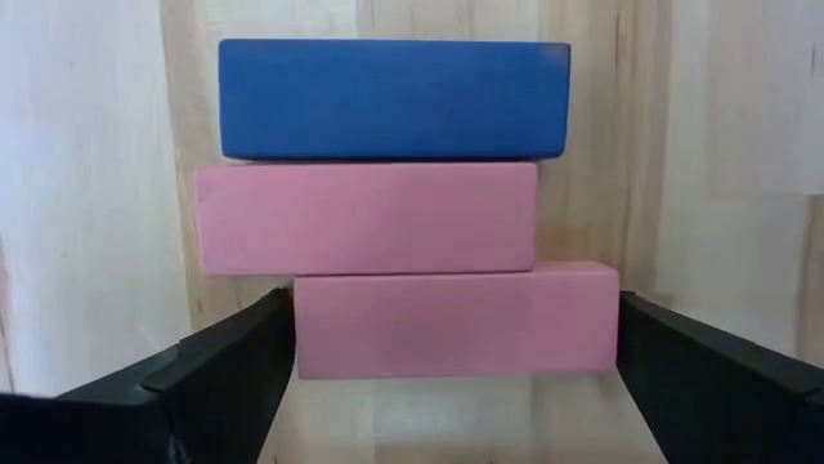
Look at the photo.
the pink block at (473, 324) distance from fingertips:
1.8 cm
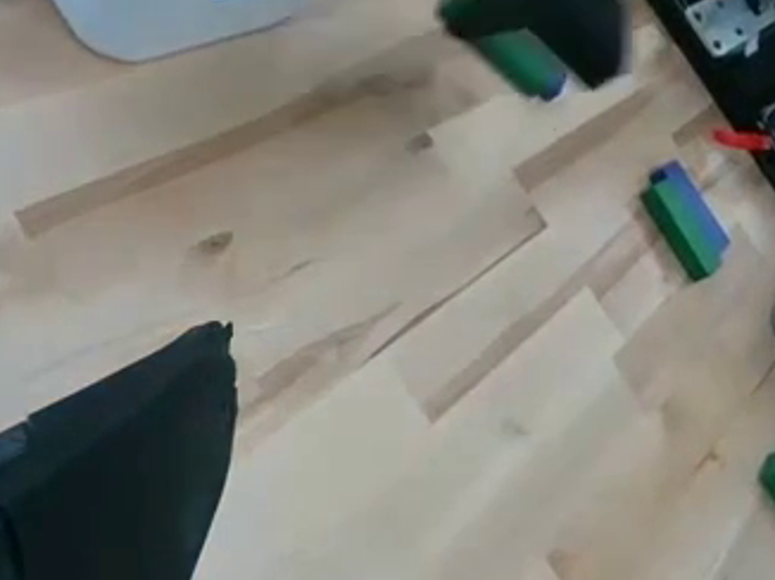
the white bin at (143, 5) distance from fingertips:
27.3 cm
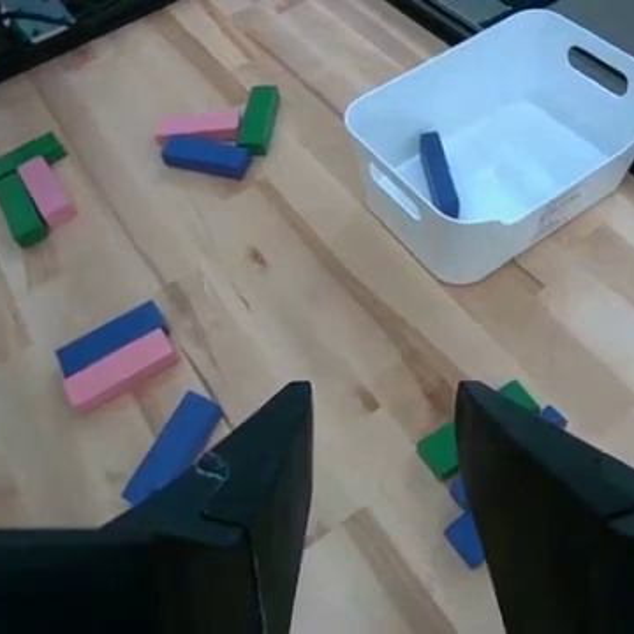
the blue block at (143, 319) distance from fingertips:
33.0 cm
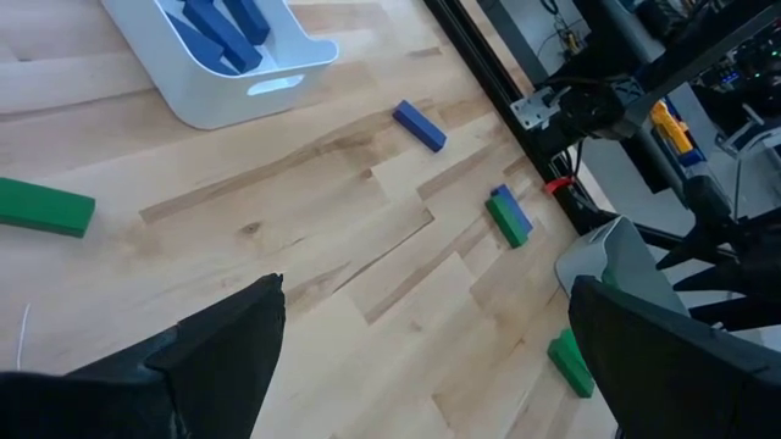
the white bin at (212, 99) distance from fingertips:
26.8 cm
